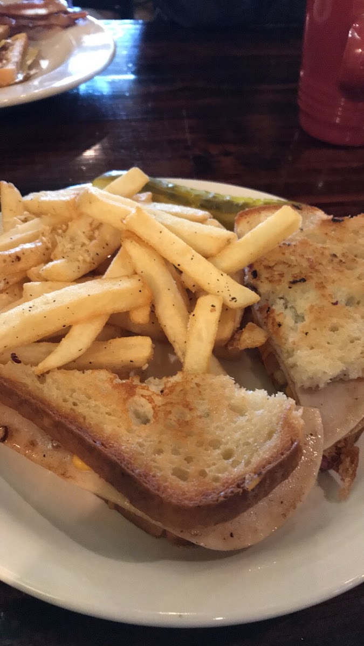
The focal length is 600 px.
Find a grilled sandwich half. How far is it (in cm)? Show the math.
Position in the image: (316, 323)
Endpoints: (298, 204), (344, 494)
Apparent size = sqrt((344 - 298)^2 + (494 - 204)^2) = 294 px
Real size: about 10.5 cm
Depth = focal length * real size / apparent size = 600 * 10.5 / 294 = 21.4 cm
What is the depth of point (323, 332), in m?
0.21
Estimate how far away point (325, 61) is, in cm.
31.3
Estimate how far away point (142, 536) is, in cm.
18.4
